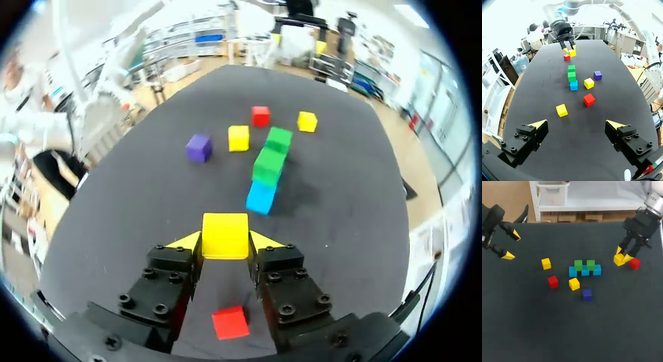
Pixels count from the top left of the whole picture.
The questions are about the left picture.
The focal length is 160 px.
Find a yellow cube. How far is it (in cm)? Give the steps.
Pixel: (224, 236)
Edge pixels: (202, 236), (249, 236)
Size in the image = 249 - 202 = 47 px
Actual size ≈ 3.1 cm
Distance = focal length * actual size / size in the image = 160 * 3.1 / 47 = 10.6 cm
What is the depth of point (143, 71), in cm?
261.6
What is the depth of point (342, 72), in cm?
163.3
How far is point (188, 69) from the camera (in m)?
2.602
